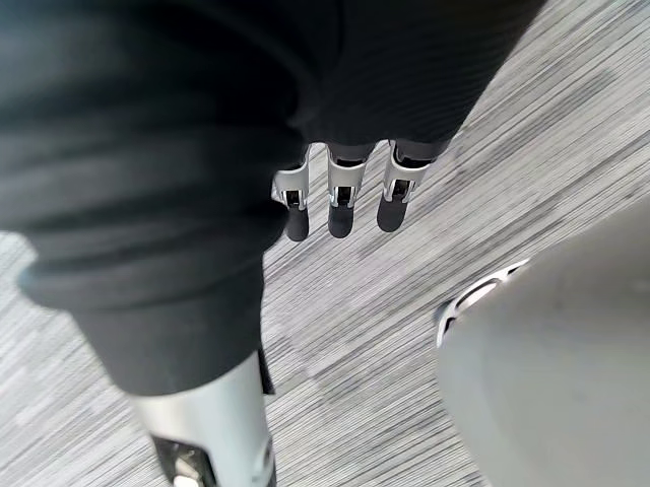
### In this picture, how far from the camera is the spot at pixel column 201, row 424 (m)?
0.061 m

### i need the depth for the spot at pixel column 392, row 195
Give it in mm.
172 mm

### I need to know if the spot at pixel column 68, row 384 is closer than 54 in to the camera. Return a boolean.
True

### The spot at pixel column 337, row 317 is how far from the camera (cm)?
62.1 cm

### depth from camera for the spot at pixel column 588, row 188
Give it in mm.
491 mm

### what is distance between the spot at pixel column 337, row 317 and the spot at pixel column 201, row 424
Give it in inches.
22.5 in

